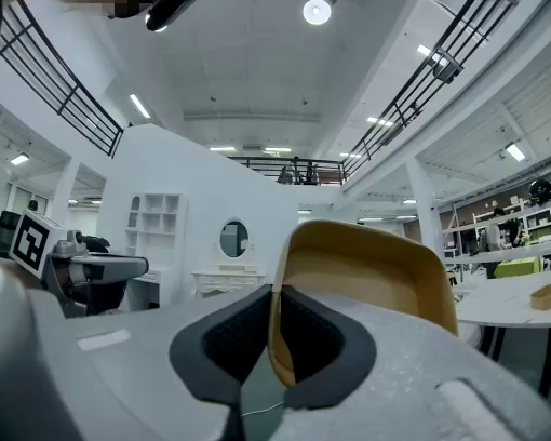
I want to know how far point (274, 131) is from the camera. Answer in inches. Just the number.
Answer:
238.1
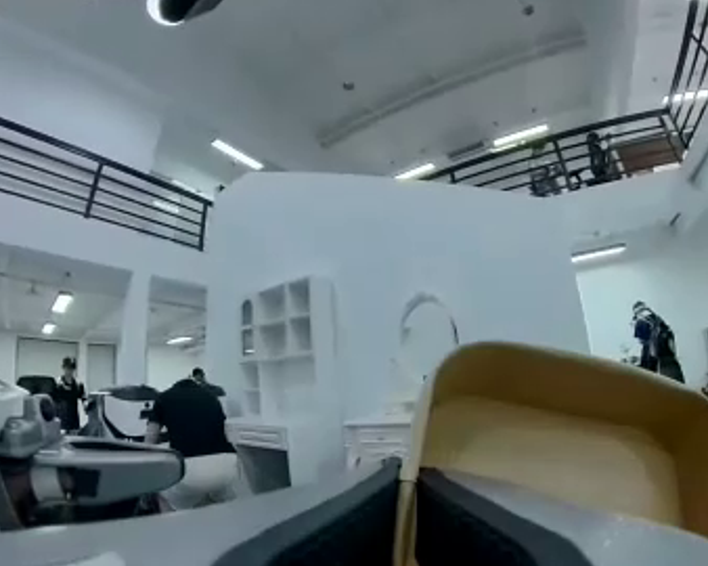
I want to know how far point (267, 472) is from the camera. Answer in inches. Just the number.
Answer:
91.5
